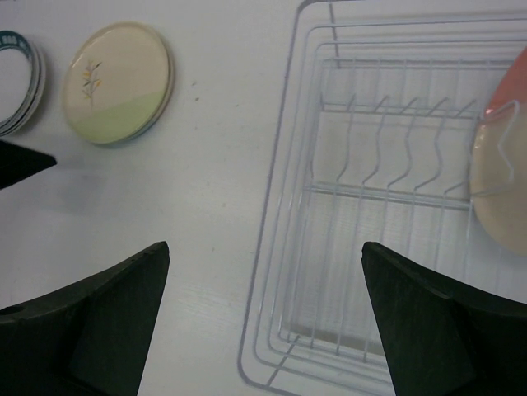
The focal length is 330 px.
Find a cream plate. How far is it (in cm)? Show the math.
Location: (119, 81)
Endpoints: (90, 142), (147, 26)
Span in the image = sqrt((147 - 90)^2 + (142 - 26)^2) = 129 px
True span ≈ 21.7 cm
Depth = focal length * true span / span in the image = 330 * 21.7 / 129 = 55.5 cm
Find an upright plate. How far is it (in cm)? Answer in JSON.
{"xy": [501, 181], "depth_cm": 35.0}
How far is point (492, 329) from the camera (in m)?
0.063
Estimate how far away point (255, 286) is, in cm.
43.0
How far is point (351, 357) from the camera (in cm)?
38.1
